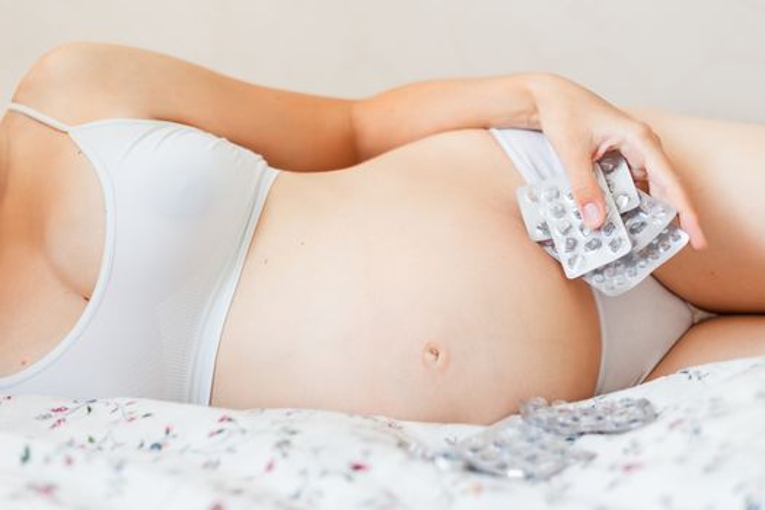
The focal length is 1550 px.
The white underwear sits one hundred fourteen centimetres from the camera.
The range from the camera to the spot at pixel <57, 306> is one hundred ten centimetres.
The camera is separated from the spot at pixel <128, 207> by one hundred nine centimetres.
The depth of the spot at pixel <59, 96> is one hundred fourteen centimetres.
